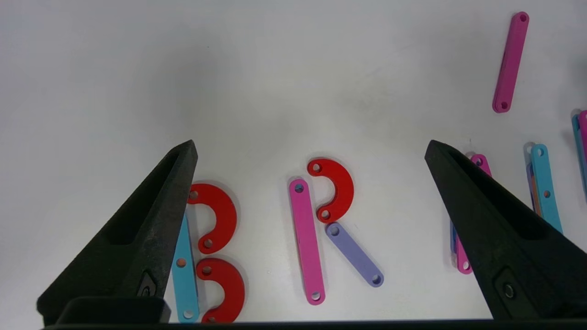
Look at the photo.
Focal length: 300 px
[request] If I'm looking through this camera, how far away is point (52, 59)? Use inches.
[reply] 11.4 in
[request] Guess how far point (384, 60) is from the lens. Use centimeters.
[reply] 33.6 cm
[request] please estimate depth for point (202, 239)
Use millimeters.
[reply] 292 mm
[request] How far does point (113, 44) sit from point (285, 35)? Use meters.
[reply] 0.178 m
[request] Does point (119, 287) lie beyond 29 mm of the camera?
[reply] yes
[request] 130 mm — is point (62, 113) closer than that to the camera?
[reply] no
